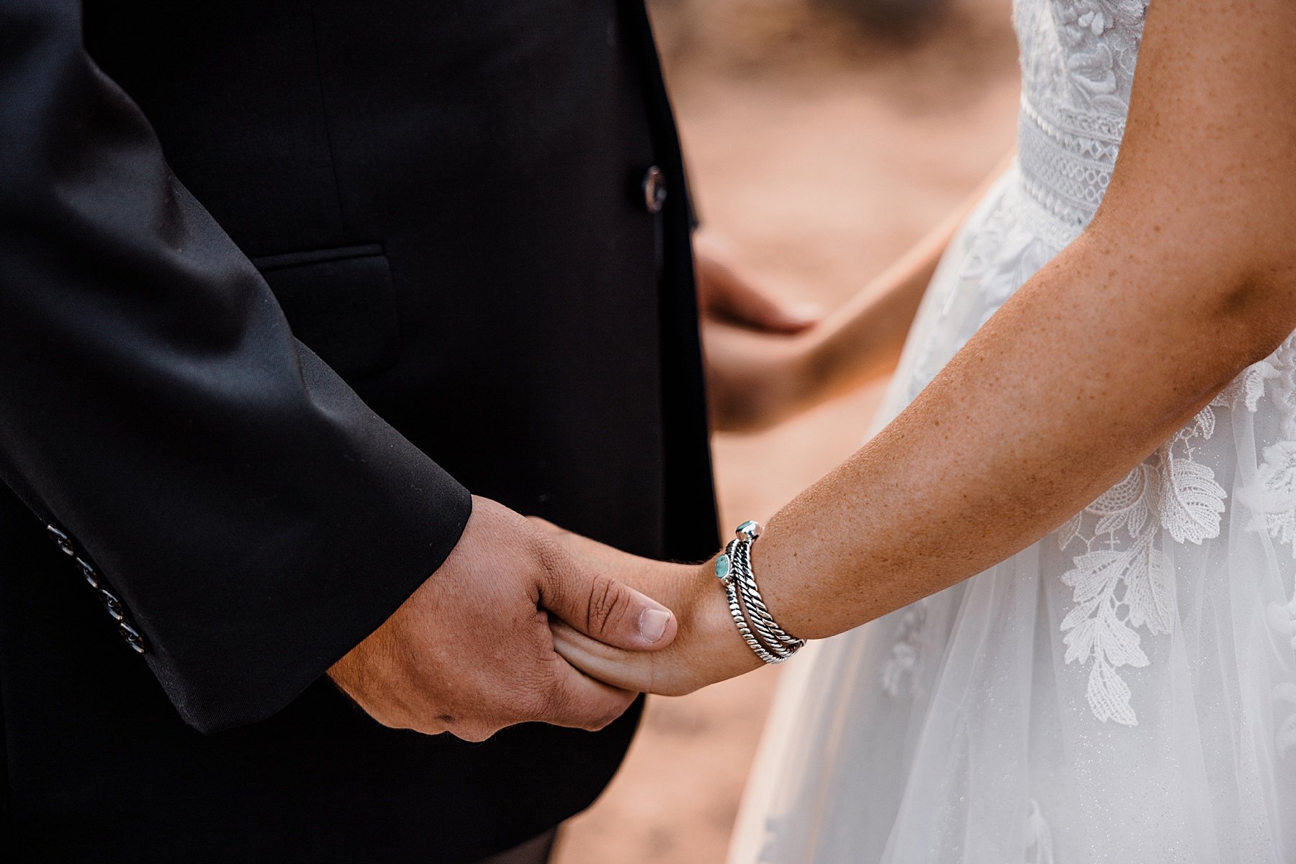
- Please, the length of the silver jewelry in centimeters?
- around 6.2 cm
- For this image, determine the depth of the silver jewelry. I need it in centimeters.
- around 77.6 cm
